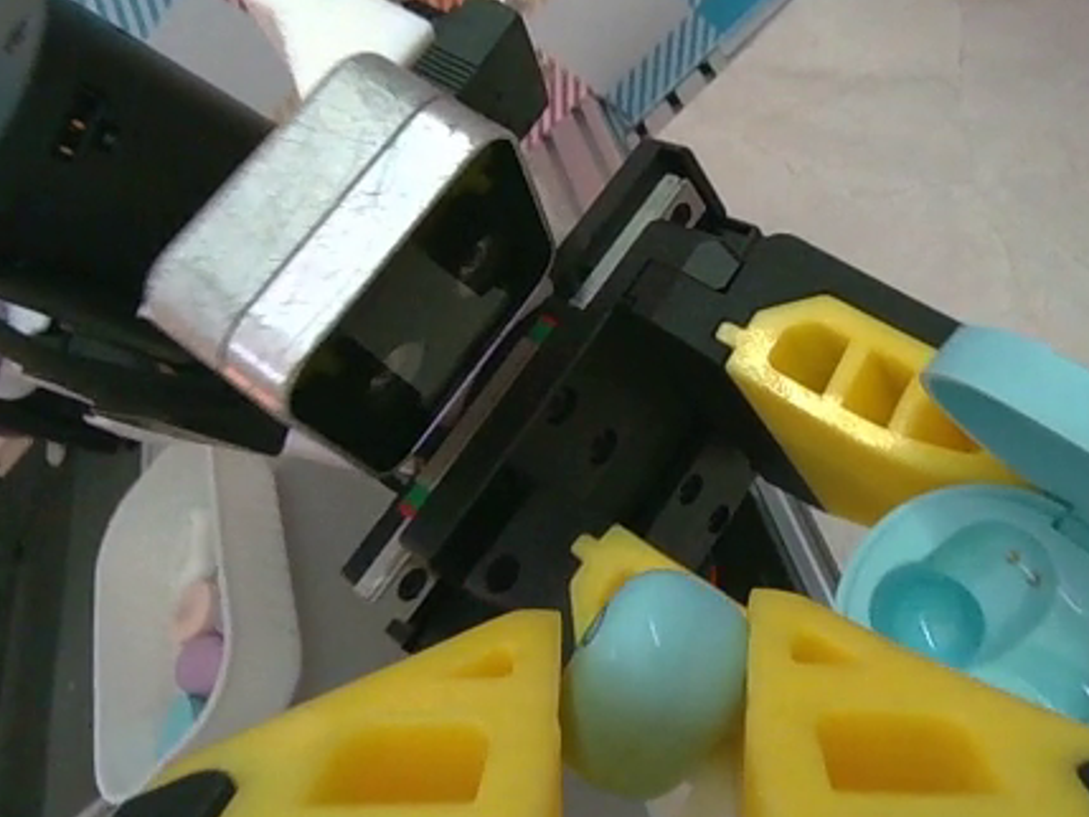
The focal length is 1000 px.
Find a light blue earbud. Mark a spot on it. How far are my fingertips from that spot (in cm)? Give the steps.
Where the fingertips would meet: at (648, 661), depth ≈ 9.3 cm
Light blue earbud: at (653, 693), depth ≈ 7.9 cm
Ahead = object depth - fingertip depth = 7.9 - 9.3 = -1.4 cm
Right of the fingertips ≈ 0.0 cm
Down from the fingertips ≈ -0.3 cm
Total distance = sqrt(ahead^2 + right^2 + down^2) = sqrt((-1.4)^2 + 0.0^2 + (-0.3)^2) = 1.4 cm
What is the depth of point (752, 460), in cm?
19.1
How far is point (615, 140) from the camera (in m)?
0.664
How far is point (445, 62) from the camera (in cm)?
12.8
